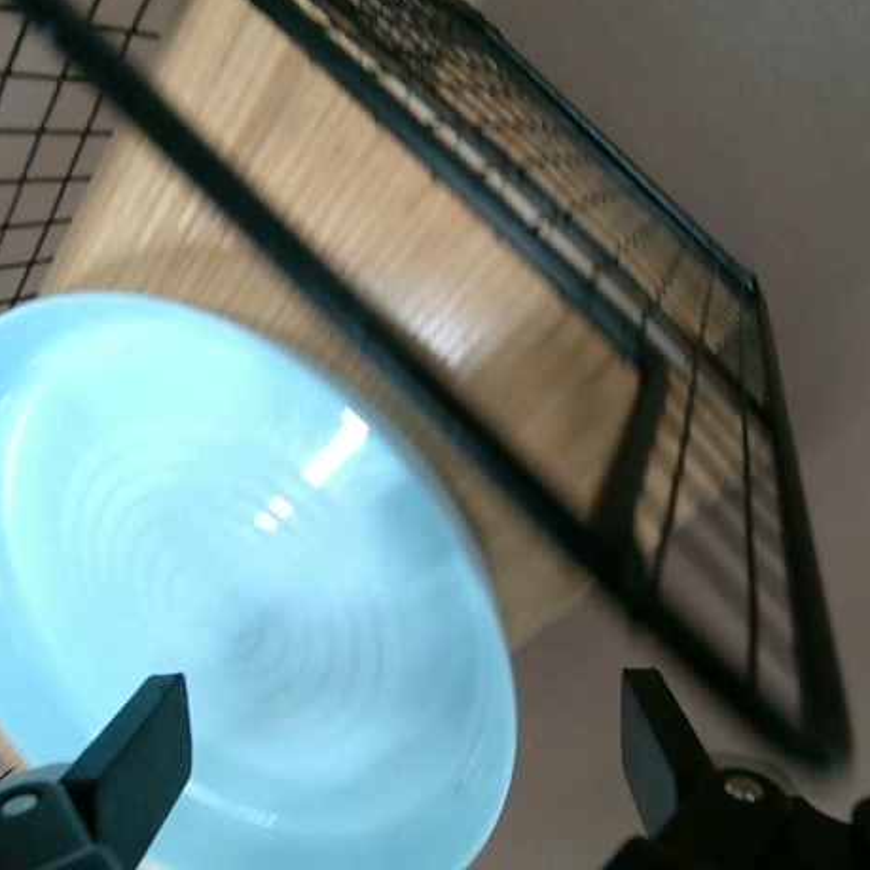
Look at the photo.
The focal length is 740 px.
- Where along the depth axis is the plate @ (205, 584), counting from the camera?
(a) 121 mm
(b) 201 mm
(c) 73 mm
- (b) 201 mm
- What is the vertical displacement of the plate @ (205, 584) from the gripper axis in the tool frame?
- Up 9 mm.
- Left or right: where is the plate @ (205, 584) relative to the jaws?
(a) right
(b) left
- (b) left
